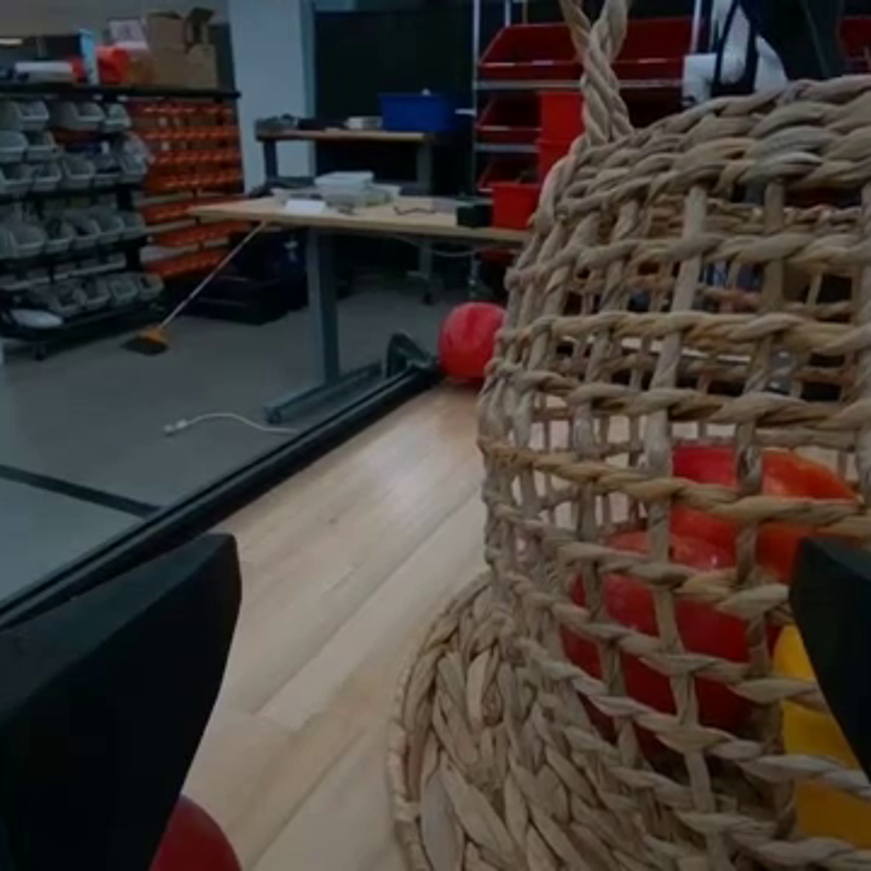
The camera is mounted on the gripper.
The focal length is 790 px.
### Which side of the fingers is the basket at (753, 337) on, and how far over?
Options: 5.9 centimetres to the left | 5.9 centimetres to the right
5.9 centimetres to the right

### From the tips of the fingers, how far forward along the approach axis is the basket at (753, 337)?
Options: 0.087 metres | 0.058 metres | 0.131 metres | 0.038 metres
0.087 metres

